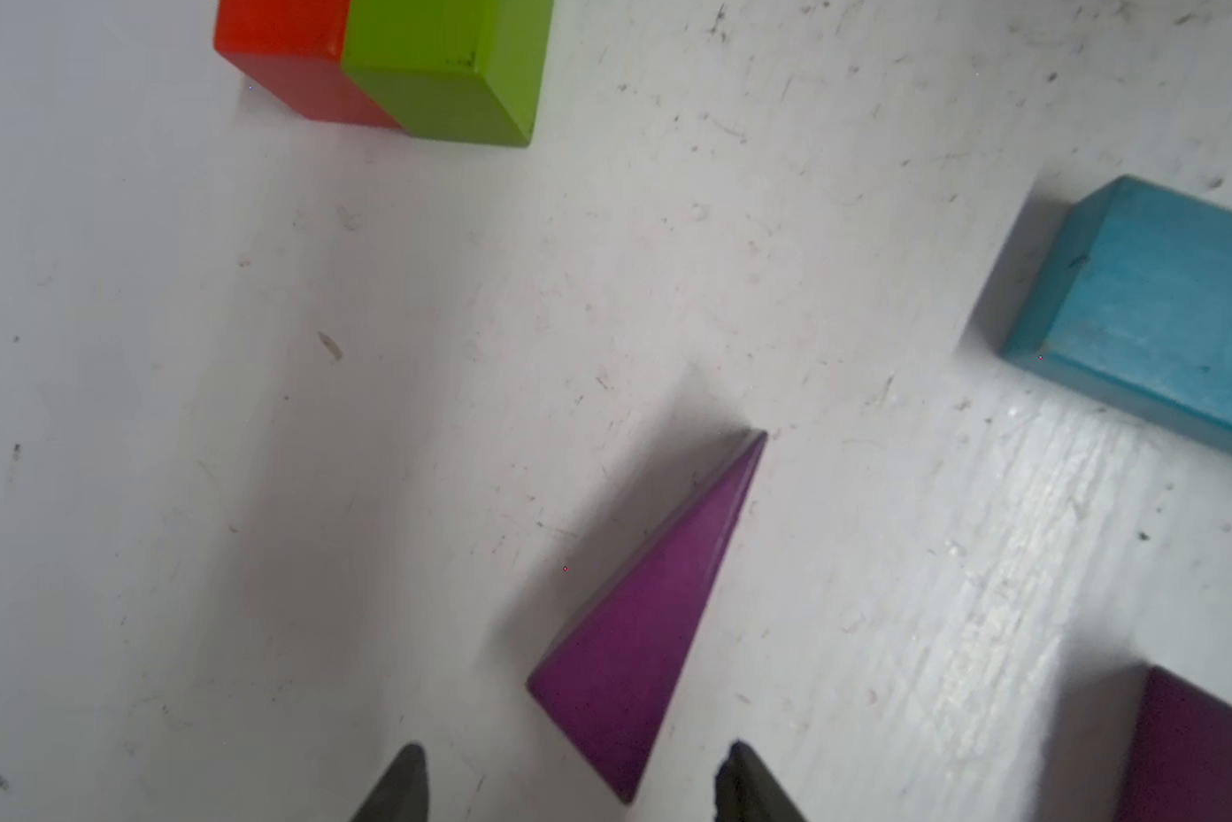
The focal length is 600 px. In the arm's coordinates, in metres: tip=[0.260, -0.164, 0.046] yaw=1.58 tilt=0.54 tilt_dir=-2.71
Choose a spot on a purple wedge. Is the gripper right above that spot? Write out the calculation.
Purple wedge: pixel (645, 617)
Going straight down, the gripper lands at: (583, 742)
Error right in the picture ≈ 0.011 m
Error up in the picture ≈ 0.021 m
Picture right, in the arm's axes = (cos(yaw), sin(yaw)) = (cos(1.58), sin(1.58)) = (-0.009, 1.000)
Picture up, in the arm's axes = (-sin(yaw), cos(yaw)) = (-1.000, -0.009)
Move = error right × picture right + error up × picture up = 0.011 × (-0.009, 1.000) + 0.021 × (-1.000, -0.009) = (-0.021, 0.011) m
New position = tip + move = (0.260, -0.164) + (-0.021, 0.011) = (0.239, -0.153) m
Distance to move = √((-0.021)² + 0.011²) = 0.024 m
Lined up (within 0.02 m)? 0.024 ≥ 0.02, so no
